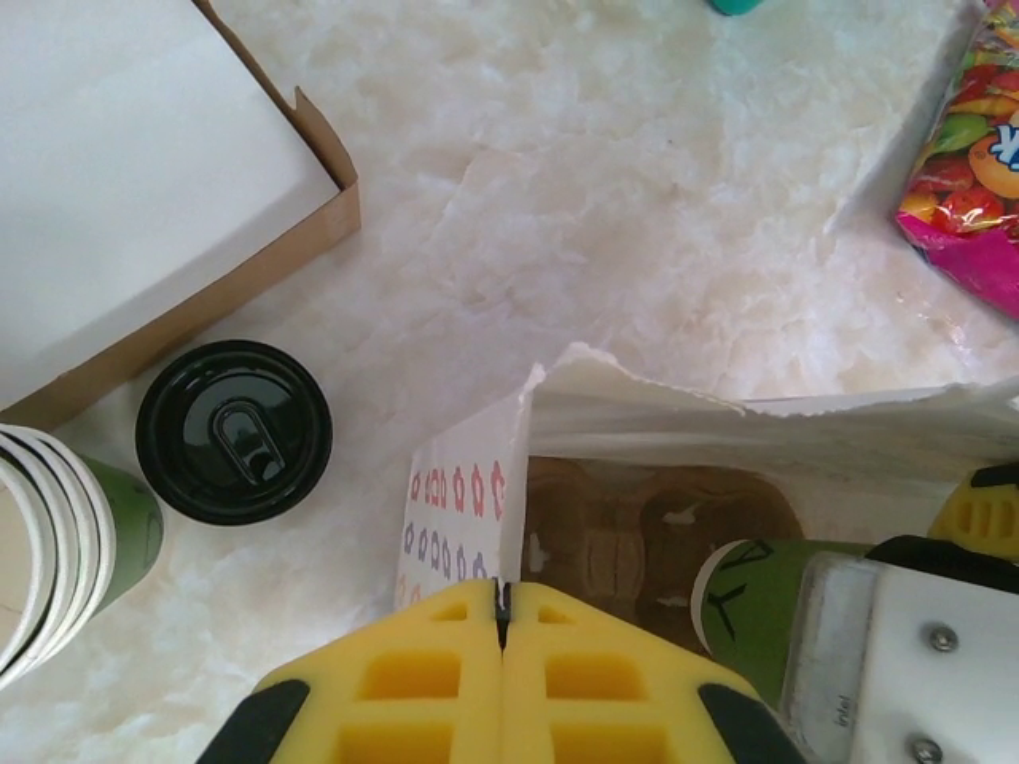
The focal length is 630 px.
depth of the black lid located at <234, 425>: 31.8 cm
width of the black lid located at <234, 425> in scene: 9.0 cm
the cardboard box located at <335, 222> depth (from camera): 33.0 cm
